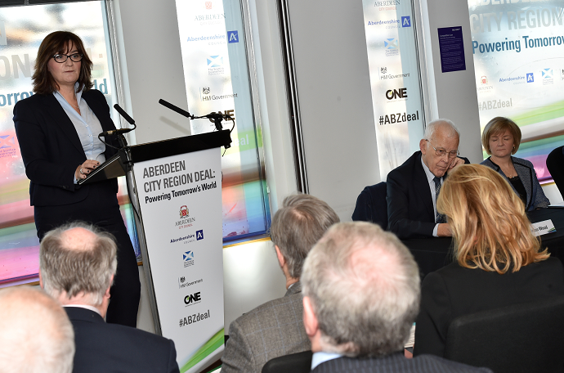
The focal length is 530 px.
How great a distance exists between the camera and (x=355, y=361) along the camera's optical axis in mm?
1061

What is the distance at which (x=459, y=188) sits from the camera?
189 centimetres

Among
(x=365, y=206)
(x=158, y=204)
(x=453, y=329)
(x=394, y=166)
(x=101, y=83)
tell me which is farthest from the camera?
(x=394, y=166)

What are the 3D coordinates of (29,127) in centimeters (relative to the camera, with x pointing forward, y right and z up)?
(286, -136, 32)

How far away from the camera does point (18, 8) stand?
167 inches

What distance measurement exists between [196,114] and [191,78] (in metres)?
0.33

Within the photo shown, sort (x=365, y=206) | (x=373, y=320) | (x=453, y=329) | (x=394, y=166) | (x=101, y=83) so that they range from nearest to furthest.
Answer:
1. (x=373, y=320)
2. (x=453, y=329)
3. (x=365, y=206)
4. (x=101, y=83)
5. (x=394, y=166)

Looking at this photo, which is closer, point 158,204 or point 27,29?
point 158,204

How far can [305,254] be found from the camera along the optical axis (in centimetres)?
182

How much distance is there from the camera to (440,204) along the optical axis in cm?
199

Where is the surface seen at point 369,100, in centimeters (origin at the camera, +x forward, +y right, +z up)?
(520, 86, 84)

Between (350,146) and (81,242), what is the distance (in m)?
3.71

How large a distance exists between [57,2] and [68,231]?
10.6 feet

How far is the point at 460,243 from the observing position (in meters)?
1.80

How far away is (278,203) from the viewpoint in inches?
197

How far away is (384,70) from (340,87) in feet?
2.18

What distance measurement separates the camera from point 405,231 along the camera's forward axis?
3057 millimetres

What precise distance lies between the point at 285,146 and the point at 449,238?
242 centimetres

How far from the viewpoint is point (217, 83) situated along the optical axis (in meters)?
4.91

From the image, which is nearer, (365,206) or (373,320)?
(373,320)

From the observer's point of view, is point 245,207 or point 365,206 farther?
point 245,207

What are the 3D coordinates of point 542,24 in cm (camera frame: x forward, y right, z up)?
(626, 306, 190)

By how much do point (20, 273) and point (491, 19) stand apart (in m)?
5.50
